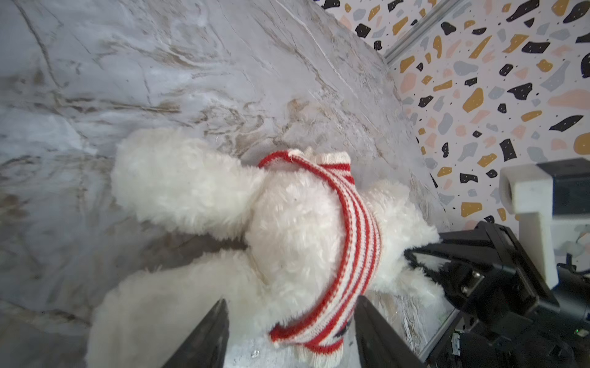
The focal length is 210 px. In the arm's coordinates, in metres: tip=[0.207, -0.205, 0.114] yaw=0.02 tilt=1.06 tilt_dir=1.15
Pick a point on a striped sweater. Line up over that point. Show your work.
Striped sweater: at (360, 229)
Going straight down, the gripper lands at: (242, 310)
Offset right in the picture ≈ 0.069 m
Offset up in the picture ≈ 0.049 m
Picture right, in the arm's axes = (cos(yaw), sin(yaw)) = (cos(0.02), sin(0.02)) = (1.000, 0.020)
Picture up, in the arm's axes = (-sin(yaw), cos(yaw)) = (-0.020, 1.000)
Move = offset right × picture right + offset up × picture up = 0.069 × (1.000, 0.020) + 0.049 × (-0.020, 1.000) = (0.068, 0.050) m
Goal = tip + move = (0.207, -0.205) + (0.068, 0.050) = (0.275, -0.155) m
Length of the move = √(0.068² + 0.050²) = 0.084 m
Lined up before the move (within 0.02 m)? 0.084 ≥ 0.02, so no
